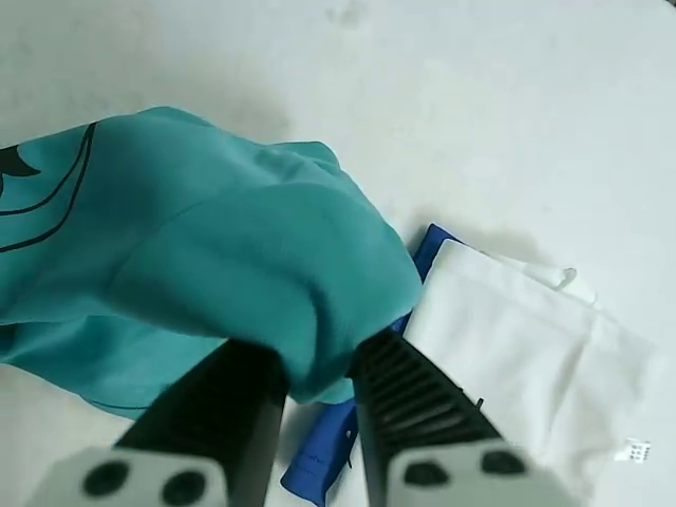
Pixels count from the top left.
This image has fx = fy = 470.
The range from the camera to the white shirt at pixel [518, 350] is 10.3 inches.
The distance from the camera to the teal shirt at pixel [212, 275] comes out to 4.9 inches.
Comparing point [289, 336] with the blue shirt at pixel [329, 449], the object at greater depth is the blue shirt at pixel [329, 449].
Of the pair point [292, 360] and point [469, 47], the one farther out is point [469, 47].
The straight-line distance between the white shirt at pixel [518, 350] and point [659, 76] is 8.8 inches.
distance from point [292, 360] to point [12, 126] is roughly 8.3 inches
